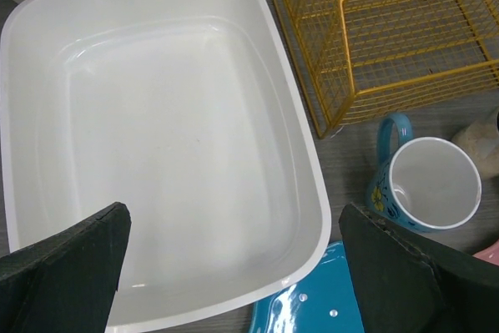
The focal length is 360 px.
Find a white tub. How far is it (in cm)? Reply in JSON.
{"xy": [153, 120], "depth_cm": 42.2}
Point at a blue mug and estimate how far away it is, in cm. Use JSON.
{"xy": [423, 192], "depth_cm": 37.3}
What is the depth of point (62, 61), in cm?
42.8
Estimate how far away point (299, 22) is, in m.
0.47
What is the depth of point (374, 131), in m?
0.43
